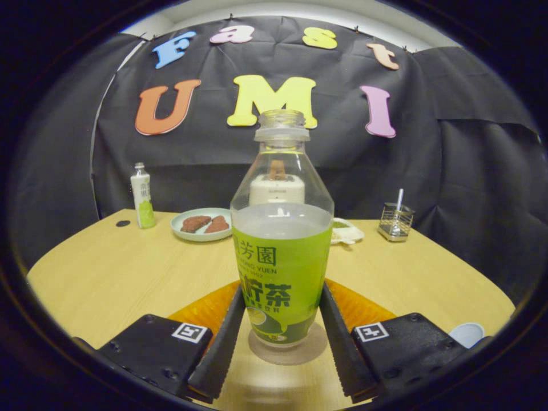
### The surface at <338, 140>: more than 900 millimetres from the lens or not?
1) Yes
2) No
2)

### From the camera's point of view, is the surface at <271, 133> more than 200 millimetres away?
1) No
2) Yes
1)

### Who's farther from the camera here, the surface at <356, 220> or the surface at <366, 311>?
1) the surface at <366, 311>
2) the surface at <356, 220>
2)

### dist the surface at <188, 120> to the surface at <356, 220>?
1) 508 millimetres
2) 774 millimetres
2)

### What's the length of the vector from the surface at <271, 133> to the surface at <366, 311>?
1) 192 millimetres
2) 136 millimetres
2)

